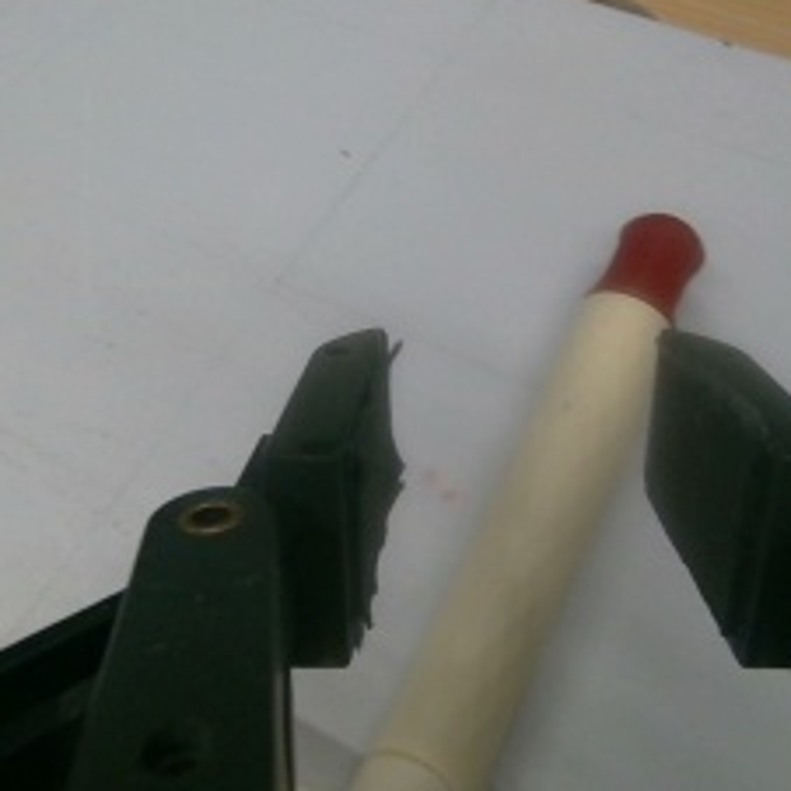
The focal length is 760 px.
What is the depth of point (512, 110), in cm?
23.5
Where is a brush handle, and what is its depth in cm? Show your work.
Location: (544, 512)
Opposite edges: (495, 493), (589, 539)
Size in the image = sqrt((589 - 495)^2 + (539 - 493)^2) = 105 px
Physical size: about 2.1 cm
Depth = focal length * physical size / size in the image = 760 * 2.1 / 105 = 15.2 cm
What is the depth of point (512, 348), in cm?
19.0
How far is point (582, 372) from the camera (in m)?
0.162
